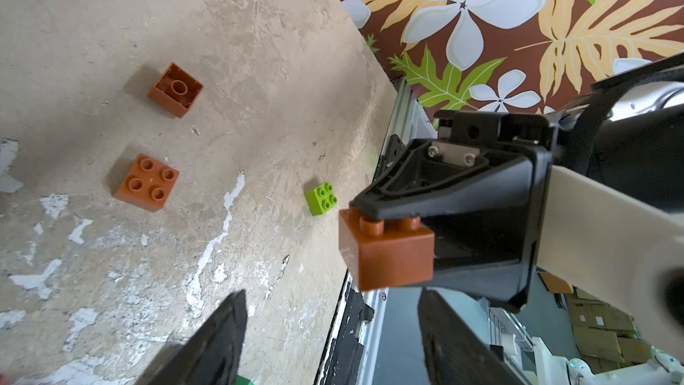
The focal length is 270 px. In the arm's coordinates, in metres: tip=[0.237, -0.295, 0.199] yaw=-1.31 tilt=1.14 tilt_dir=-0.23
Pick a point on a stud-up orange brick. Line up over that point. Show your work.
Stud-up orange brick: pixel (386, 251)
Going straight down, the gripper lands at: (165, 302)
Offset right in the picture: about 0.014 m
Offset up in the picture: about 0.017 m
Picture right, in the arm's axes = (cos(yaw), sin(yaw)) = (cos(-1.31), sin(-1.31)) = (0.258, -0.966)
Picture up, in the arm's axes = (-sin(yaw), cos(yaw)) = (0.966, 0.258)
Move = offset right * picture right + offset up * picture up = 0.014 * (0.258, -0.966) + 0.017 * (0.966, 0.258) = (0.020, -0.009) m
New position = tip + move = (0.237, -0.295) + (0.020, -0.009) = (0.257, -0.304) m
Length of the move = sqrt(0.020^2 + (-0.009)^2) = 0.022 m
Lined up to begin with (within 0.02 m)? 0.022 >= 0.02, so no
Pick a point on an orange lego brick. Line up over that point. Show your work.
Orange lego brick: pixel (146, 186)
Going straight down, the gripper lands at: (165, 302)
Offset right in the picture: about -0.038 m
Offset up in the picture: about 0.074 m
Picture right, in the arm's axes = (cos(yaw), sin(yaw)) = (cos(-1.31), sin(-1.31)) = (0.258, -0.966)
Picture up, in the arm's axes = (-sin(yaw), cos(yaw)) = (0.966, 0.258)
Move = offset right * picture right + offset up * picture up = -0.038 * (0.258, -0.966) + 0.074 * (0.966, 0.258) = (0.062, 0.056) m
New position = tip + move = (0.237, -0.295) + (0.062, 0.056) = (0.299, -0.239) m
Length of the move = sqrt(0.062^2 + 0.056^2) = 0.084 m
Lined up to begin with (within 0.02 m)? 0.084 >= 0.02, so no
